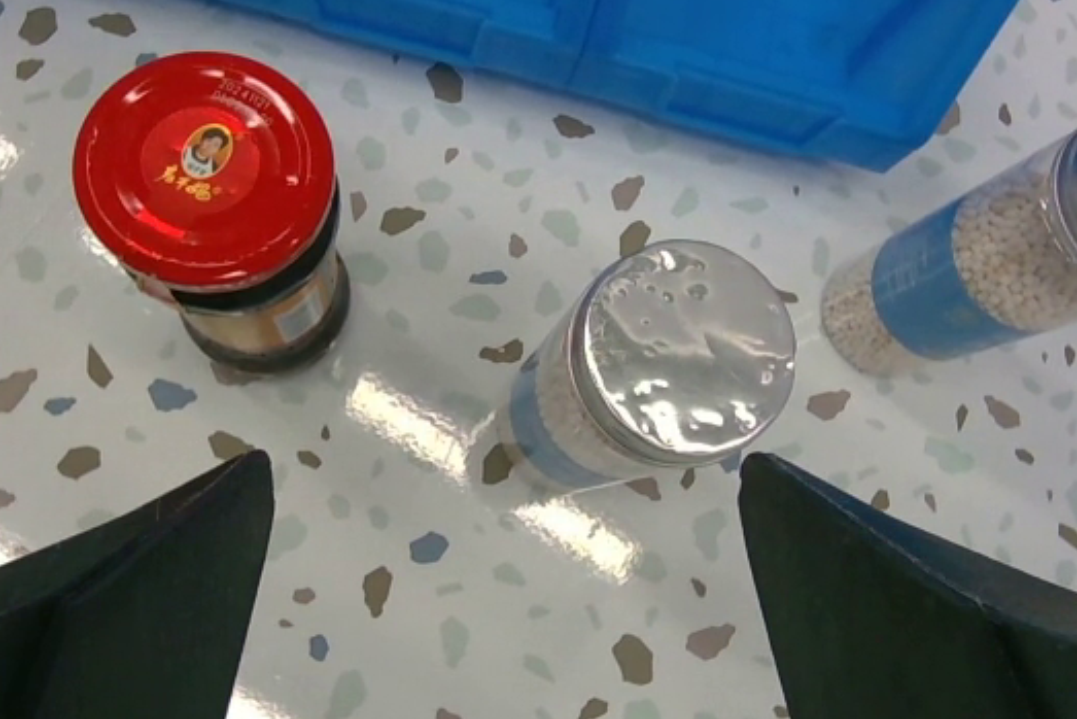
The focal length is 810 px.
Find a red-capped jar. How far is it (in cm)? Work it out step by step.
Pixel: (204, 161)
Edge pixels: (141, 284), (324, 125)
Apparent span = √((324 − 141)² + (284 − 125)²) = 242 px
Physical span ≈ 6.3 cm
Depth = focal length × physical span ÷ apparent span = 810 × 6.3 ÷ 242 = 21.1 cm
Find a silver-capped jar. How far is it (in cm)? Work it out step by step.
Pixel: (664, 371)
Edge pixels: (575, 304), (726, 456)
Apparent span = √((726 − 575)² + (456 − 304)²) = 214 px
Physical span ≈ 5.3 cm
Depth = focal length × physical span ÷ apparent span = 810 × 5.3 ÷ 214 = 20.1 cm
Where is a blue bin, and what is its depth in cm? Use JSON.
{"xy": [791, 11], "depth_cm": 40.6}
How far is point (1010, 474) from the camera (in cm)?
37.7
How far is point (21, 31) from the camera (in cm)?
34.6
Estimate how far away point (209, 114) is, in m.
0.212
